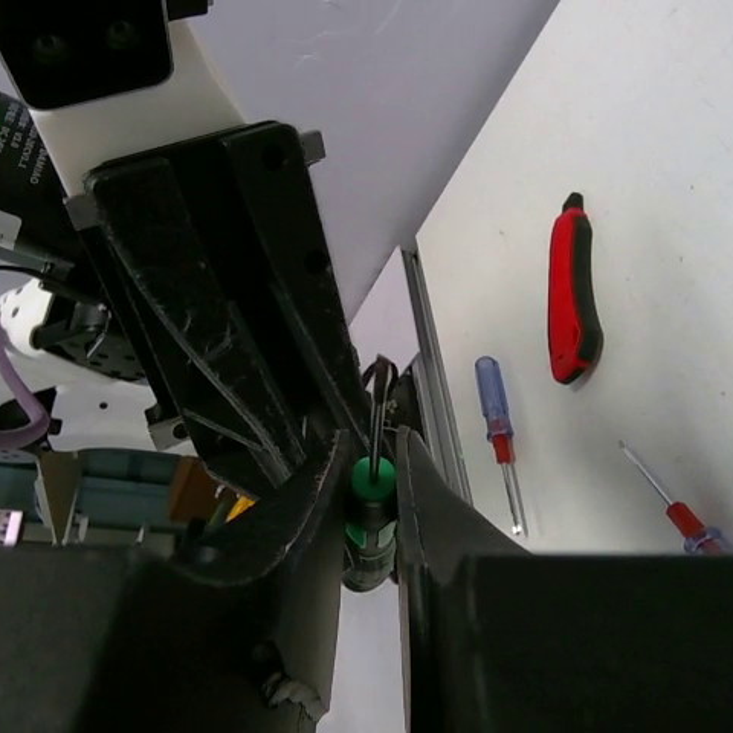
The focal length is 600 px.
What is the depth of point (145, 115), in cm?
16.8
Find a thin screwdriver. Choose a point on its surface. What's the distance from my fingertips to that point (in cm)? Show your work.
Where the fingertips would meet: pixel (376, 442), depth ≈ 14.9 cm
Thin screwdriver: pixel (495, 405), depth ≈ 50.4 cm
Forward = object depth − fingertip depth = 50.4 − 14.9 = 35.5 cm
Right of the fingertips ≈ 8.5 cm
Down from the fingertips ≈ 0.9 cm
Straight-line distance = √(forward² + right² + down²) = √(35.5² + 8.5² + 0.9²) = 36.5 cm
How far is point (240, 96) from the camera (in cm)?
63.9
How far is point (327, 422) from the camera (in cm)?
19.0
